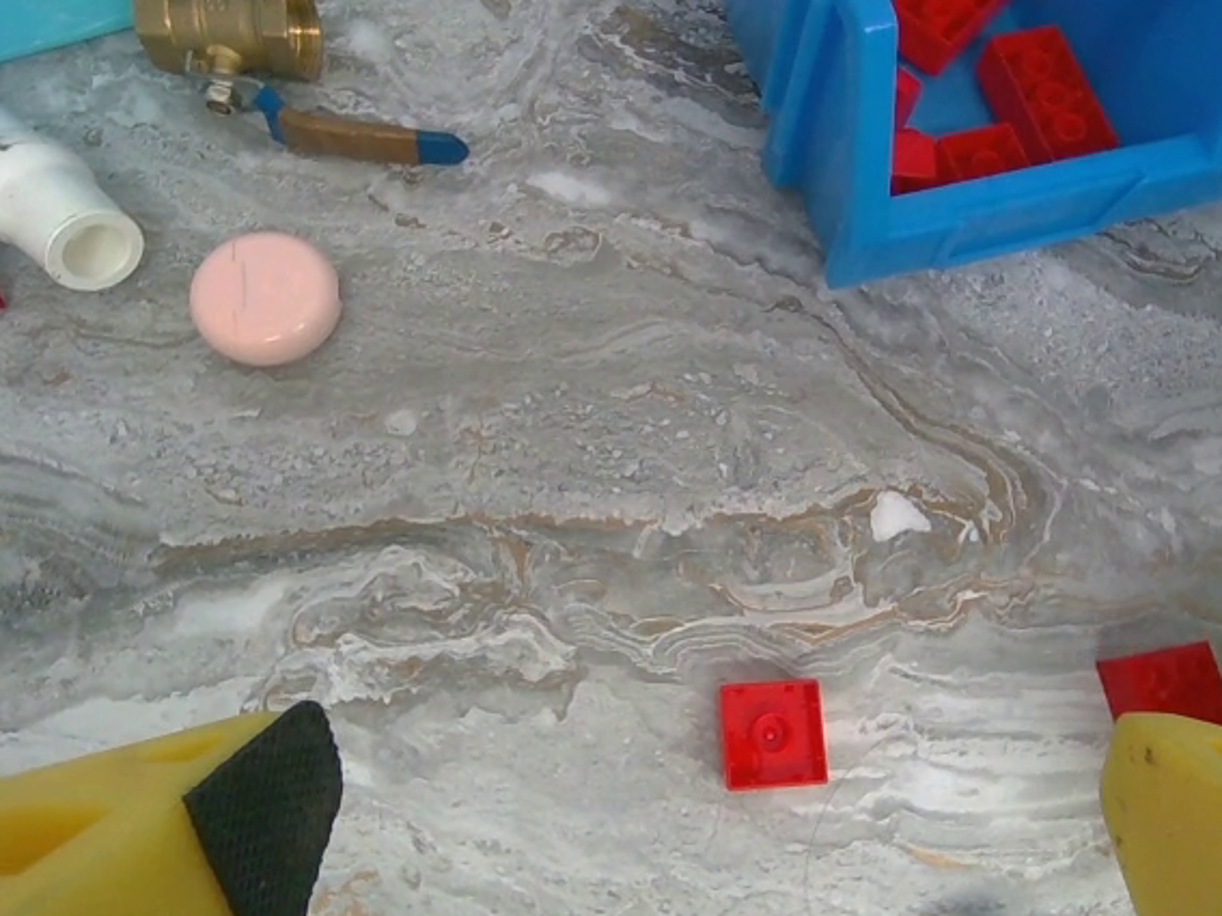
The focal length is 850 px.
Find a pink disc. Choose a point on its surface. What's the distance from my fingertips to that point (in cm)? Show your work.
Where the fingertips would meet: pixel (712, 761), depth: about 9.3 cm
Pink disc: pixel (266, 298), depth: about 29.0 cm
Forward = object depth - fingertip depth = 29.0 - 9.3 = 19.7 cm
Right of the fingertips: about -15.1 cm
Down from the fingertips: about -8.5 cm
Straight-line distance = sqrt(forward^2 + right^2 + down^2) = sqrt(19.7^2 + (-15.1)^2 + (-8.5)^2) = 26.2 cm
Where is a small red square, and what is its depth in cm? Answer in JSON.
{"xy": [774, 736], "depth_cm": 26.6}
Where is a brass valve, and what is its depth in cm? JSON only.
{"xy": [240, 29], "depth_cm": 31.1}
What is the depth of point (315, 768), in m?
0.09
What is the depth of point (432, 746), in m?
0.27
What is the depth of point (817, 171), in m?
0.31
